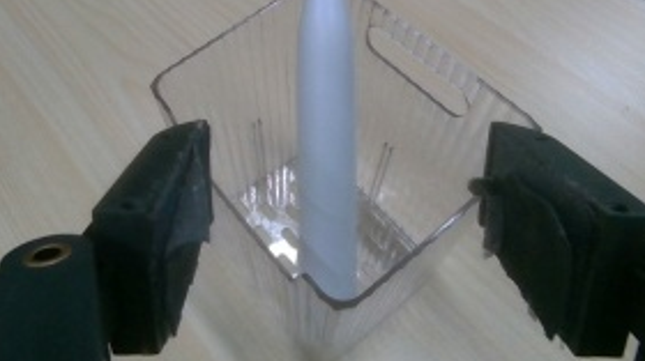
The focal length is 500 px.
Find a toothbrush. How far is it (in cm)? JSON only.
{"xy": [328, 72], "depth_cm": 19.2}
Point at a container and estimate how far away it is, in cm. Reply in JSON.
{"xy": [429, 106], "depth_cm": 19.9}
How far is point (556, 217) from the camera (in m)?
0.075
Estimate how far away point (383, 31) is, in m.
0.207
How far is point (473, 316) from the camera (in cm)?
23.8
